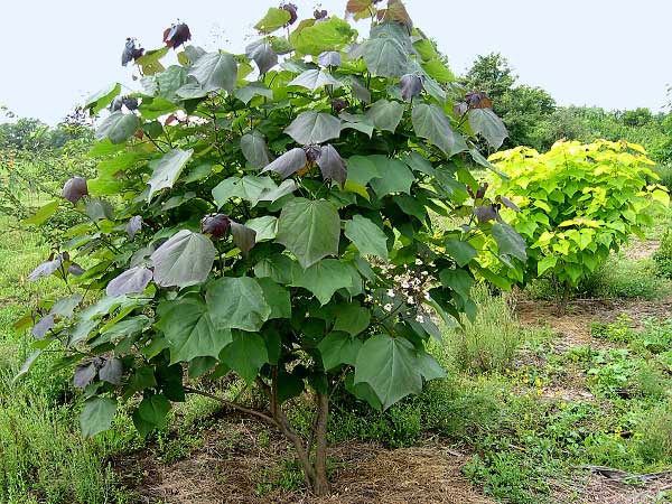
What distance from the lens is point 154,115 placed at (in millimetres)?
1788

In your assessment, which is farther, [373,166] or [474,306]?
[474,306]

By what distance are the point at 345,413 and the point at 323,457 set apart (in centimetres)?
71

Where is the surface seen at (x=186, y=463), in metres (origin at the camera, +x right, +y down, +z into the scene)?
(-0.67, 0.94, 2.75)

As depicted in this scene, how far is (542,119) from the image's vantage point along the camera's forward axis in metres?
18.4

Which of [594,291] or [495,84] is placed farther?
[495,84]

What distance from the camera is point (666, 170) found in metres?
11.8

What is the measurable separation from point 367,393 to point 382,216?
63 centimetres

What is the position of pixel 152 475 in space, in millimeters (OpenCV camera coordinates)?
(-786, 959, 2645)

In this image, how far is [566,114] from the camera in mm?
18688

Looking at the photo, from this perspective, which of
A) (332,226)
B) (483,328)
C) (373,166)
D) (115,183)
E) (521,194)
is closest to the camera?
(332,226)

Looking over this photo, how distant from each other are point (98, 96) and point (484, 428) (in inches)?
92.7

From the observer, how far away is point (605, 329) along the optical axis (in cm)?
460

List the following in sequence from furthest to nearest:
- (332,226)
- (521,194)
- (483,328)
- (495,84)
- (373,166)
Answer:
(495,84) → (521,194) → (483,328) → (373,166) → (332,226)

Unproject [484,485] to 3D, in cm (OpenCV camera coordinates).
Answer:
(62, 97, 257)

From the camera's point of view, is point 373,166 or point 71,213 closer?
point 373,166

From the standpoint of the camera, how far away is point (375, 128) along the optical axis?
1764 mm

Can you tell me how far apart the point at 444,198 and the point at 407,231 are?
24 centimetres

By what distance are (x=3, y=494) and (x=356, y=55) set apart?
2.19 m

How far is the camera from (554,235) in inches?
182

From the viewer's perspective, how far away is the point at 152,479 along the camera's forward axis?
261 cm

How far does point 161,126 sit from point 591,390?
289cm

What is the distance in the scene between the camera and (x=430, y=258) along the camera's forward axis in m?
2.12
